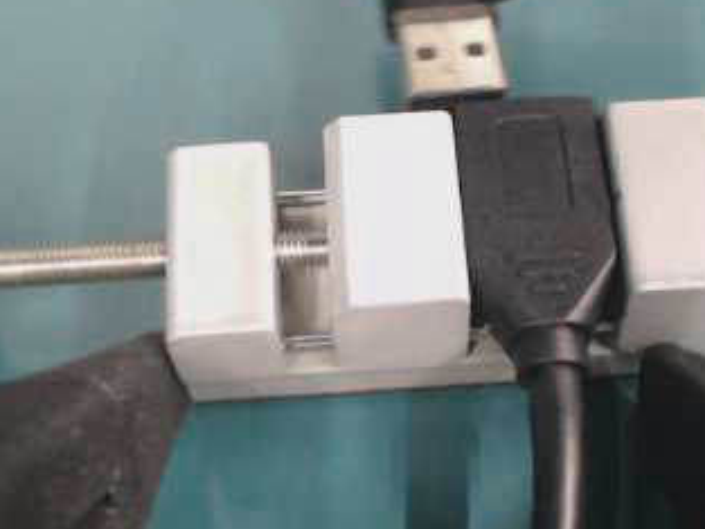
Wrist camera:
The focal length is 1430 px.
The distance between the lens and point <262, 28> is 8.1 inches.
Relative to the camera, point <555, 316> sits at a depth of 6.1 inches.
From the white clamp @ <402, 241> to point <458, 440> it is 1.1 inches.
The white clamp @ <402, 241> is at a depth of 6.3 inches.
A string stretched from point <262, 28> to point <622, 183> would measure 2.6 inches.
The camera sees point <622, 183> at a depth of 6.4 inches.
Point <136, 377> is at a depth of 5.7 inches.
